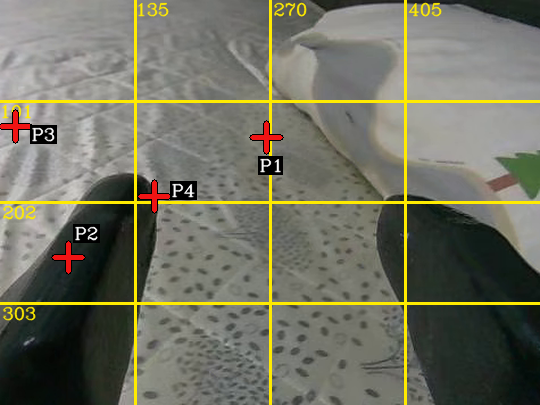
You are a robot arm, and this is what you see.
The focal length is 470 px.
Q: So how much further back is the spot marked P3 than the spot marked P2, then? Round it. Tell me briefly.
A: About 17 inches.
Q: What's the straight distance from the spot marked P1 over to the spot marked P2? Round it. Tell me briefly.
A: 20 inches
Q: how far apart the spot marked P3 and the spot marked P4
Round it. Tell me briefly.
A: About 19 inches, straight-line.
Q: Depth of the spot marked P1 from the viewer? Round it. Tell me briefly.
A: Around 22 inches.
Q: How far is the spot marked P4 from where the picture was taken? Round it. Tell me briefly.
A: The camera is 4 inches from the spot marked P4.
